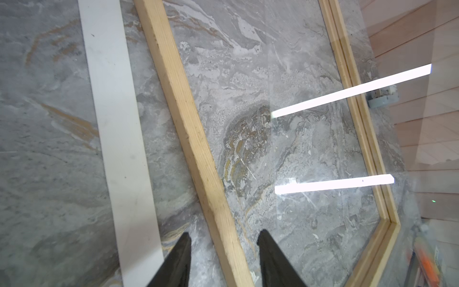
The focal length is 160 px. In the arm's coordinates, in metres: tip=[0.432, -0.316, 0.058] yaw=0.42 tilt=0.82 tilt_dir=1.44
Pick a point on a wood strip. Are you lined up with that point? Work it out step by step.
Wood strip: pixel (214, 206)
Spot straight below the gripper: (197, 226)
Error right in the image ≈ 0.006 m
Error up in the image ≈ 0.015 m
Image right, in the arm's axes = (cos(yaw), sin(yaw)) = (cos(0.42), sin(0.42)) = (0.913, 0.408)
Image up, in the arm's axes = (-sin(yaw), cos(yaw)) = (-0.408, 0.913)
Move = error right * image right + error up * image up = 0.006 * (0.913, 0.408) + 0.015 * (-0.408, 0.913) = (-0.001, 0.016) m
New position = tip + move = (0.432, -0.316) + (-0.001, 0.016) = (0.431, -0.300) m
Distance to move = sqrt((-0.001)^2 + 0.016^2) = 0.016 m
Lined up (within 0.02 m)? 0.016 < 0.02, so yes
